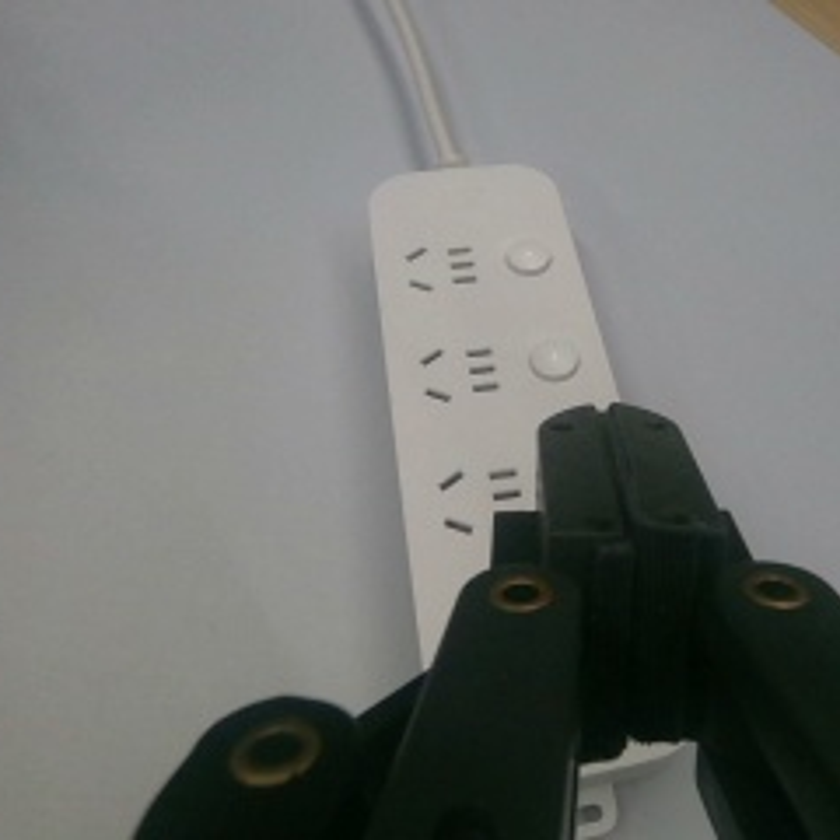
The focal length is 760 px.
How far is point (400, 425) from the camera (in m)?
0.22
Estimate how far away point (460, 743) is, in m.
0.05
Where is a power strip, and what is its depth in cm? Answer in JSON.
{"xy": [491, 344], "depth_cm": 23.2}
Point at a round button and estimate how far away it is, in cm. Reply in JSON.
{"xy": [554, 355], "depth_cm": 22.9}
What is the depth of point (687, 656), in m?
0.08
